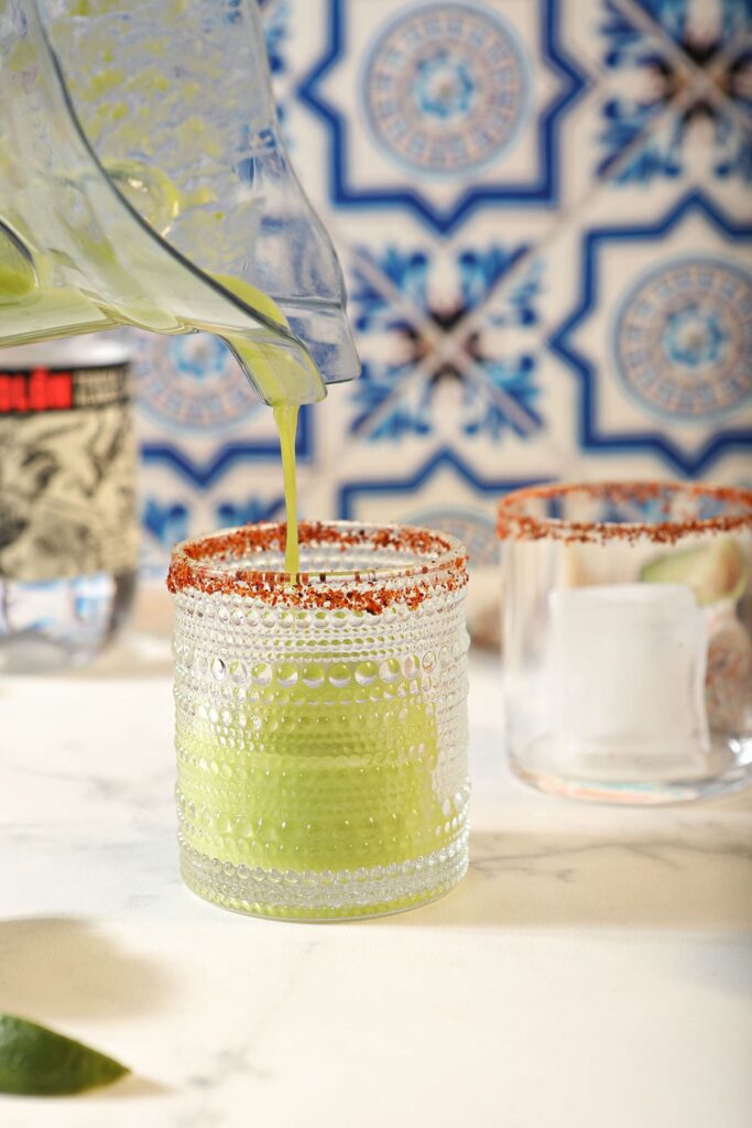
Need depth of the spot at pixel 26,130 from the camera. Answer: Somewhere near 66.1 cm.
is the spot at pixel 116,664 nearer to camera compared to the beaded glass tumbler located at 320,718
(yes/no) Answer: no
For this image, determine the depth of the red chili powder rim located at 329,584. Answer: 69.6 cm, roughly.
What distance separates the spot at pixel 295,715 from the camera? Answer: That's 69.9 cm.
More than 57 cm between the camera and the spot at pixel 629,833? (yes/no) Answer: yes
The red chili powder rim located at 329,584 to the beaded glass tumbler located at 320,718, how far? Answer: Close to 3.8 cm.
